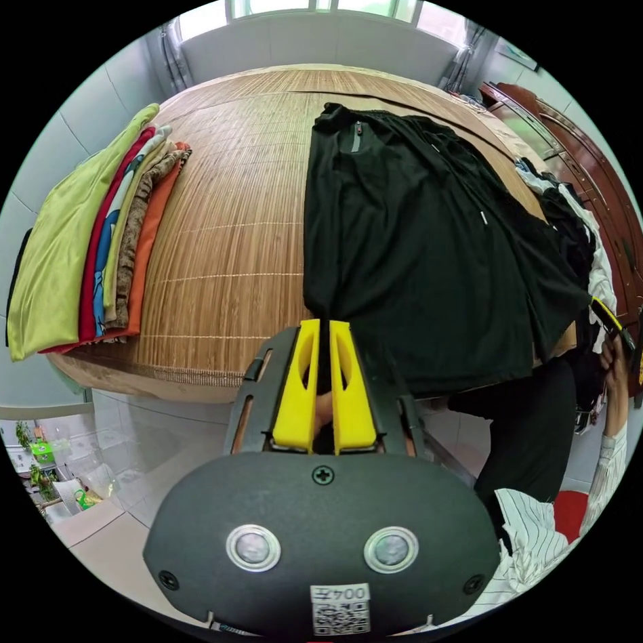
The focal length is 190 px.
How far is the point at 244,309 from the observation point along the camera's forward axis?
337 millimetres

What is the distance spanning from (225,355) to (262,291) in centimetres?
13.6

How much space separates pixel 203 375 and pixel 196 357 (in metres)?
0.04

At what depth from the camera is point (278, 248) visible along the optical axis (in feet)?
1.21

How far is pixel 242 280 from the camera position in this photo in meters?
0.35

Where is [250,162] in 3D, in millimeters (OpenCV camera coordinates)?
(-208, -466, 425)

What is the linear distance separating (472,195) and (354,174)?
380 millimetres

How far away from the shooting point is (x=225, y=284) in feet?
1.13

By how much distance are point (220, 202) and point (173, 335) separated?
334 millimetres

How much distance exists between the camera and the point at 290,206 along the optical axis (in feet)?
1.29

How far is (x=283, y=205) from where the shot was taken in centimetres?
39.3

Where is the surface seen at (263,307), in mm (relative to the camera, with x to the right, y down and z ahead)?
(-106, -27, 340)

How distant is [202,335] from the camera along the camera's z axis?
32.1 cm

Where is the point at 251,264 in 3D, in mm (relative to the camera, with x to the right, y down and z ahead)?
(-138, -113, 356)

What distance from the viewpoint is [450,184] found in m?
0.40

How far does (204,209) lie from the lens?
38.2 centimetres

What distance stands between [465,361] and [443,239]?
0.914ft

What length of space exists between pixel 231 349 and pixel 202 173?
558mm
